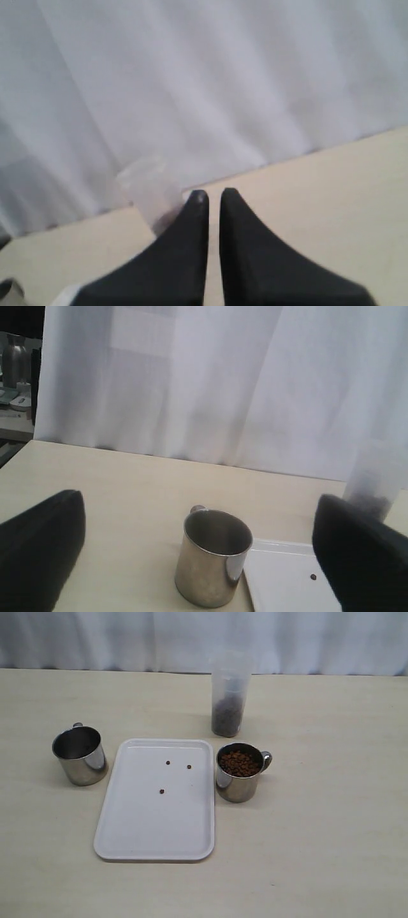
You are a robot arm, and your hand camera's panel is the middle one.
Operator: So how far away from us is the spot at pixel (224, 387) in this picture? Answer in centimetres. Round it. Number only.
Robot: 65
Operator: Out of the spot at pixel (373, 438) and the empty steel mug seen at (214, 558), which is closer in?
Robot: empty steel mug seen at (214, 558)
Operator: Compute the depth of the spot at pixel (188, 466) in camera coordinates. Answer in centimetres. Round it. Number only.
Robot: 69
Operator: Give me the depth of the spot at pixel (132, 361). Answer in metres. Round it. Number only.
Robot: 0.61
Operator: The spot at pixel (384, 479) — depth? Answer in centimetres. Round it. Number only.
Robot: 50
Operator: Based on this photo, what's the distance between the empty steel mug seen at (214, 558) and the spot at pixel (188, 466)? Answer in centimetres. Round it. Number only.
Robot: 36
